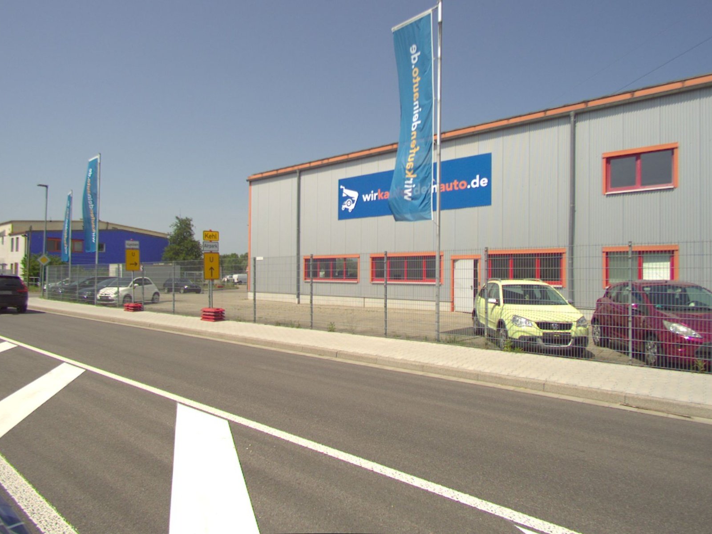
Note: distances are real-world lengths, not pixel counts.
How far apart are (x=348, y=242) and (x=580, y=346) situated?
14676 mm

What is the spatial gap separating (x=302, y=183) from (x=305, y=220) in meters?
2.04

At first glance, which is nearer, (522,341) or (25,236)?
(522,341)

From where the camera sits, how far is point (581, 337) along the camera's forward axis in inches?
327

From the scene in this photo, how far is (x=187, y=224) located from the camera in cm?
6269

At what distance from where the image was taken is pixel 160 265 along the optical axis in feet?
200

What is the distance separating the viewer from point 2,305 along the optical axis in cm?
1648

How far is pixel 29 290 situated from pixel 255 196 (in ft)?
43.0

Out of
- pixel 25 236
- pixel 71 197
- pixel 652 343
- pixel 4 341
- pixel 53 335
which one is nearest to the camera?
pixel 652 343

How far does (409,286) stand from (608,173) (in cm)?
863

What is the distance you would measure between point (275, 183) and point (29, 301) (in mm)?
13590

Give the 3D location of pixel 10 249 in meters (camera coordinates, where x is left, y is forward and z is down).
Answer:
(44.25, 54.49, -2.18)

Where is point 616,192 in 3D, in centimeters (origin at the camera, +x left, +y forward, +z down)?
(-864, 1530, -241)

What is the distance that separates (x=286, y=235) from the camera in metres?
25.3

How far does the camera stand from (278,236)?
2566 centimetres

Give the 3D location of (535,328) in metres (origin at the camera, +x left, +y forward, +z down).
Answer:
(-3.50, 8.92, 1.17)

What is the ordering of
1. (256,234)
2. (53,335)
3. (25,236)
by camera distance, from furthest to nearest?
1. (25,236)
2. (256,234)
3. (53,335)

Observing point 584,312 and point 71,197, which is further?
point 71,197

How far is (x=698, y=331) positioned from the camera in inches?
291

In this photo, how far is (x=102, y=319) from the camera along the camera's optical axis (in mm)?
16231

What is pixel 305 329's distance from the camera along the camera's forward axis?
12.9 meters

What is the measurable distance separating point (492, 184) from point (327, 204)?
876cm

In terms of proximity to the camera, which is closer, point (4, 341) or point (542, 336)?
point (542, 336)
